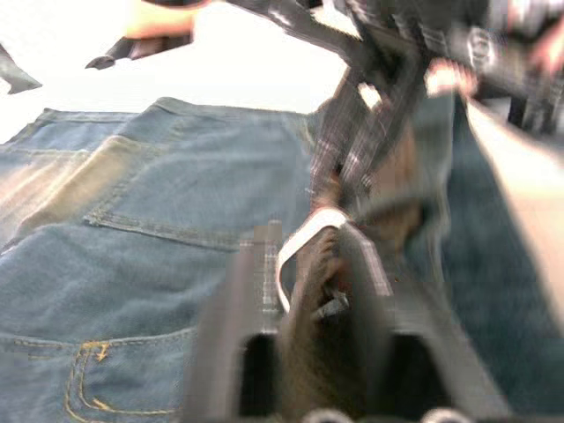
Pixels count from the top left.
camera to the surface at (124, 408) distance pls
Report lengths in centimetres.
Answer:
About 15.2 centimetres from the camera.
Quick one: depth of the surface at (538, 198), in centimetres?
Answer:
Around 19.2 centimetres.
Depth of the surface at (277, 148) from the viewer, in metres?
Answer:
Looks like 0.286 metres.
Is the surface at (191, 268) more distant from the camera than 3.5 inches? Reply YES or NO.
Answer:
YES
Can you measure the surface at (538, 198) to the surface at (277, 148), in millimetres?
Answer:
About 181 millimetres, straight-line.
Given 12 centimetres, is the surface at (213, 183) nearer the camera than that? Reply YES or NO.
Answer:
NO
